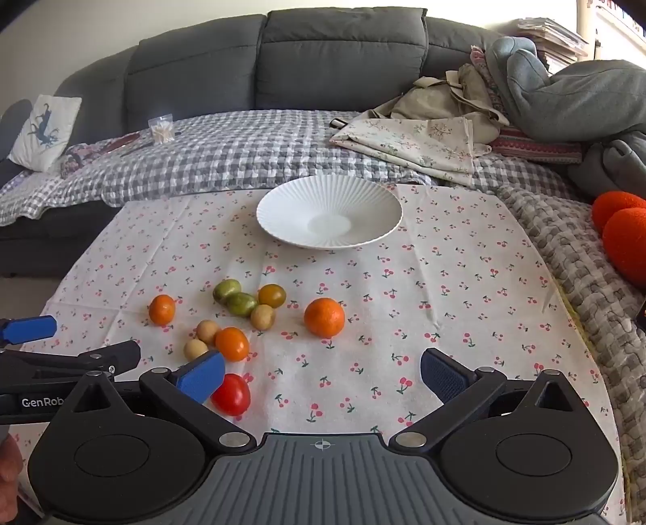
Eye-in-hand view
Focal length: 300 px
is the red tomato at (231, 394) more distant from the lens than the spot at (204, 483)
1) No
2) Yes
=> 2
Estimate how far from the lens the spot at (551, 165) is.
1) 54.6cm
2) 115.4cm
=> 1
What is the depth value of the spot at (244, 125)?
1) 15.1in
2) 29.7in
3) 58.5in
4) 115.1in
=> 2
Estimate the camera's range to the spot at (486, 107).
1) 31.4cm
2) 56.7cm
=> 2
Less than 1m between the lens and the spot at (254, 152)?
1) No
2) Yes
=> 2
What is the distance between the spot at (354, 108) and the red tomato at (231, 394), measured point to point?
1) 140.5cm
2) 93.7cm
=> 2
